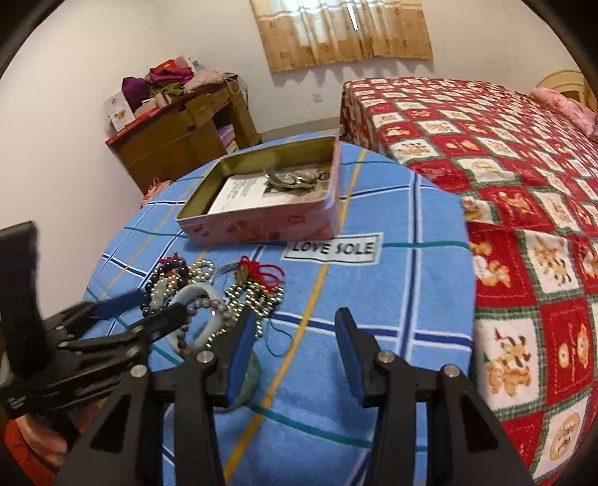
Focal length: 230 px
Operator: Could you tell me how far apart the surface at (437, 190) and the surface at (244, 267) really are?
Robot: 209 mm
Operator: How far does the surface at (342, 419) lie from the point of view of this shot?
Robot: 112 mm
Operator: Would you say the surface at (437, 190) lies more than 90 mm from where the camera is? Reply YES or NO.
Robot: YES
Operator: How far off is the surface at (166, 218) from whoever took this picture?
Robot: 369 mm
Operator: depth of the surface at (387, 102)
Robot: 525 mm
Operator: The surface at (416, 245) is how far from the camera?
Robot: 174 mm
